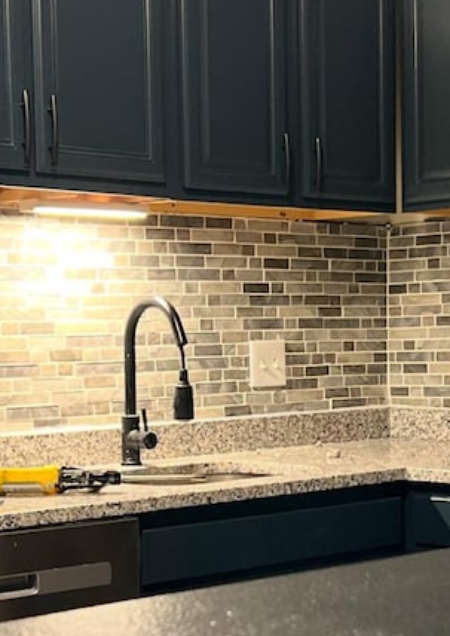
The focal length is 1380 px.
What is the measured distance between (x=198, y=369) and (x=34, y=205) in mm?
751

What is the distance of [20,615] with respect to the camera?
280 cm

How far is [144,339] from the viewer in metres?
3.91

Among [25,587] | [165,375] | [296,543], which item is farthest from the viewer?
[165,375]

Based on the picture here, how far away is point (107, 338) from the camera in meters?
3.83

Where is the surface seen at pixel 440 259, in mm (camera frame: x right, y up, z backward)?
(688, 188, -4409)

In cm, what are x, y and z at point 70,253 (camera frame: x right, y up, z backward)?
(-41, 17, -376)

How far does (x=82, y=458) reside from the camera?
3.72 m

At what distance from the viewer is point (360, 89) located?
4074 millimetres

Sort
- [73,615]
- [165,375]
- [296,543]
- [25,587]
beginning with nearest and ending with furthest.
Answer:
[73,615]
[25,587]
[296,543]
[165,375]

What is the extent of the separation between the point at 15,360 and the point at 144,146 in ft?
2.12

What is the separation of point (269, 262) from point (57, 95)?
1079 mm

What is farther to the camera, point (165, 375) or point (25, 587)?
point (165, 375)

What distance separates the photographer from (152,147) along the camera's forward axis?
3566 mm

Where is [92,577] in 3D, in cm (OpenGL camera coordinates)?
(-28, -55, -294)

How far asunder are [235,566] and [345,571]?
2.55m

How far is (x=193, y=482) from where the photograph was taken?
135 inches

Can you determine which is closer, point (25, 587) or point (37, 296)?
point (25, 587)

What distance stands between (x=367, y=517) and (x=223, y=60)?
127 cm

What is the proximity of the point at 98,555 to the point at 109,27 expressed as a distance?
1338 mm

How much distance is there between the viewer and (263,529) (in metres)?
3.29

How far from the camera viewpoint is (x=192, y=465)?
3.76 meters

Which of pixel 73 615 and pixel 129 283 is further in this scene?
pixel 129 283
